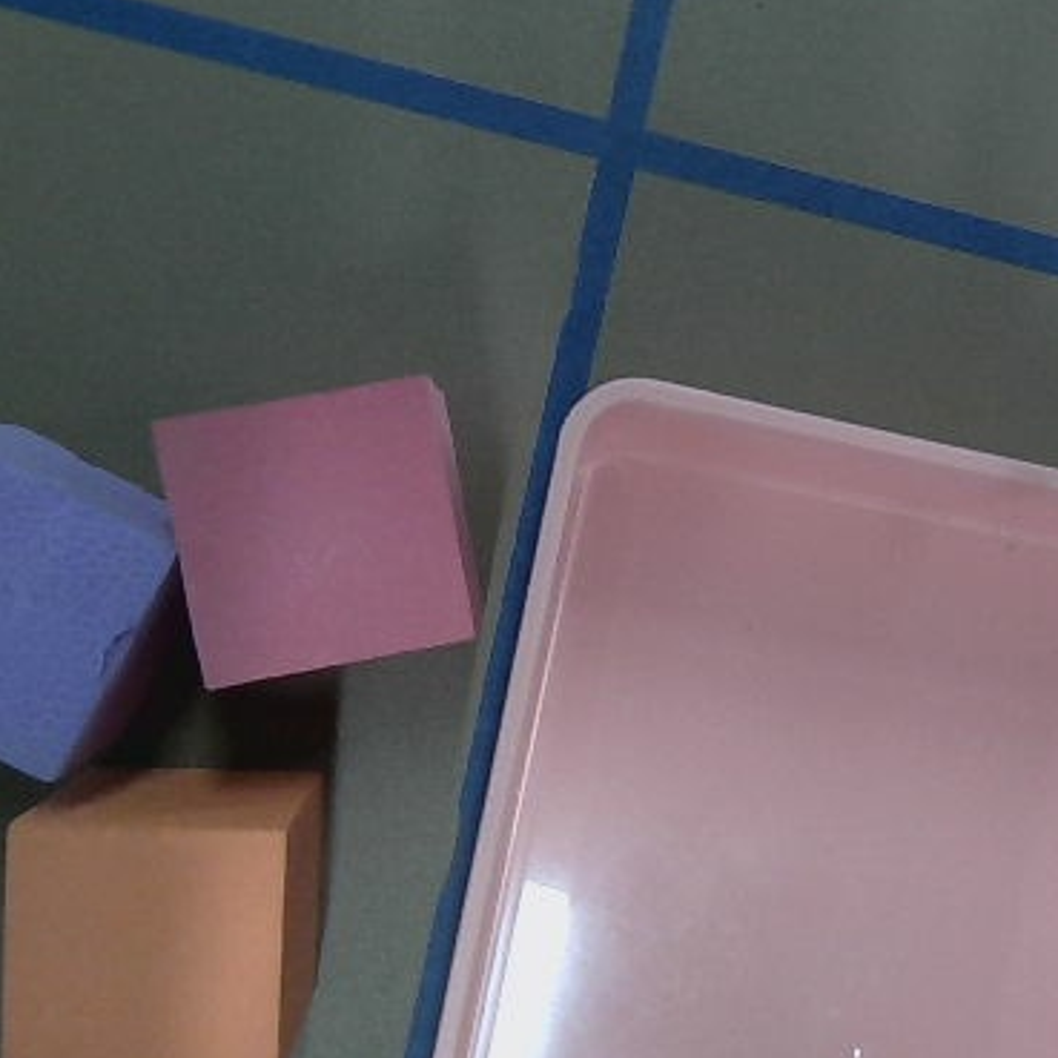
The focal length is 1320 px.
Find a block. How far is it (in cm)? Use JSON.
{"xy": [313, 506], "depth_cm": 29.1}
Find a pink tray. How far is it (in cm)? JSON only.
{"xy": [1033, 881], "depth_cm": 37.9}
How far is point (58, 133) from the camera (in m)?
0.331
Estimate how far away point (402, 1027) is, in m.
0.363
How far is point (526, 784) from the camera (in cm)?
36.0
